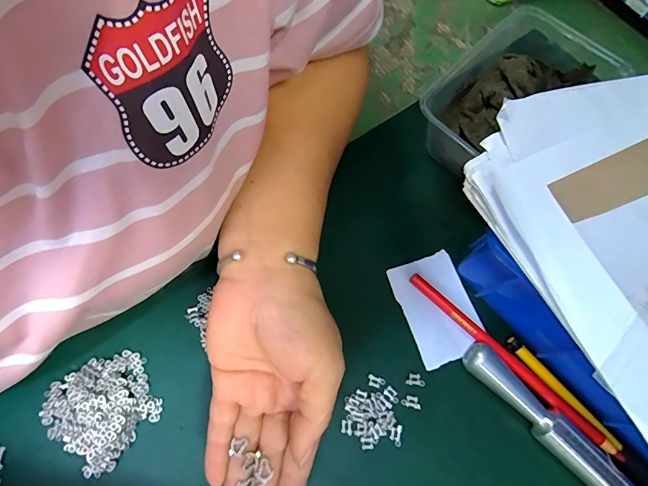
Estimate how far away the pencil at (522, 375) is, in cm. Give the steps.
Edge pixels: (412, 274), (624, 460)
Real size parallel to the image plane ≈ 19.8 cm
Size in the image = √((624 − 412)² + (460 − 274)²) = 282 px
Focal length ≈ 390 px
Distance from the camera = focal length × real size ÷ size in the image = 390 × 19.8 ÷ 282 = 27.4 cm
